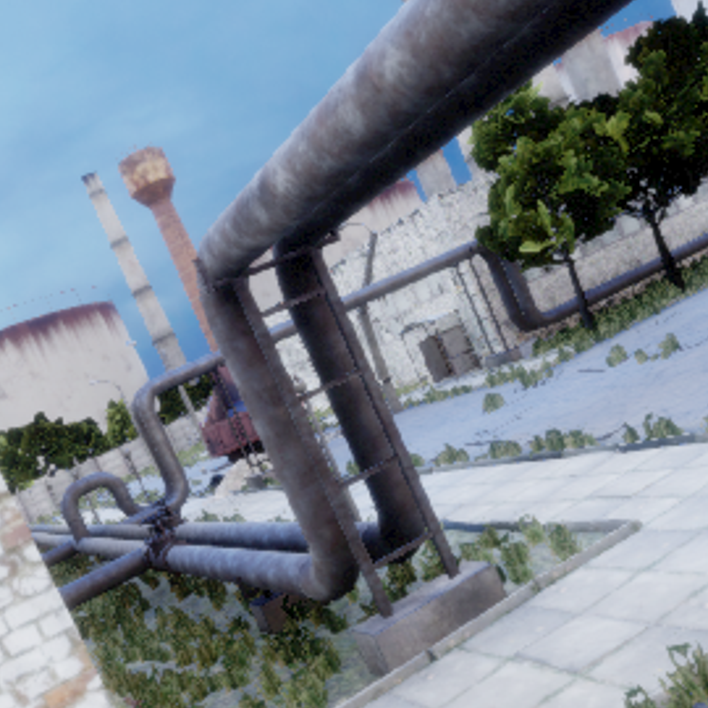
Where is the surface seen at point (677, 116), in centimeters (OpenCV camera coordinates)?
(1183, -851, 3427)

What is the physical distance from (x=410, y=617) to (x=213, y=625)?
5.87m

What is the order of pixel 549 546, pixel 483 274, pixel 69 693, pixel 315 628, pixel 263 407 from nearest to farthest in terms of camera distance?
pixel 69 693 < pixel 263 407 < pixel 549 546 < pixel 315 628 < pixel 483 274

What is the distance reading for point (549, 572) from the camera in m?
10.1

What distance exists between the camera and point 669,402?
17.1m

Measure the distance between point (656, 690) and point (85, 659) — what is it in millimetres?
5300

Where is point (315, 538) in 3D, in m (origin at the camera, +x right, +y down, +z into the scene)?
(-0.47, 2.20, 9.64)

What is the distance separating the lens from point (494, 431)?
22182mm

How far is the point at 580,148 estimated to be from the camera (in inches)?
1282

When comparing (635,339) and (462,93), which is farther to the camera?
(635,339)

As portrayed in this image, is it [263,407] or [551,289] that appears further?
[551,289]

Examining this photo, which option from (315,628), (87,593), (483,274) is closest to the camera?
(315,628)

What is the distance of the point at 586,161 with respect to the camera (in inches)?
1310

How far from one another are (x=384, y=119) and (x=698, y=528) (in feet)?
21.8

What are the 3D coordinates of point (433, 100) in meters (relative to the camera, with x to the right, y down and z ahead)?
(0.48, -1.58, 5.76)

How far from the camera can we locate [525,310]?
1471 inches

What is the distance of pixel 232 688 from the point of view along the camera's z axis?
10.8m

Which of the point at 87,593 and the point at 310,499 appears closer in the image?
the point at 310,499

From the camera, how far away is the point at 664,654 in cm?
742

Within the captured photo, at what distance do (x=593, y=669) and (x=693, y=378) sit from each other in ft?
39.4

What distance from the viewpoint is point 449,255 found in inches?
1411

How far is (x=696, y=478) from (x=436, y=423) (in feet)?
54.6

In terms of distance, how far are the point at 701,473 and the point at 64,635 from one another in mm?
8760
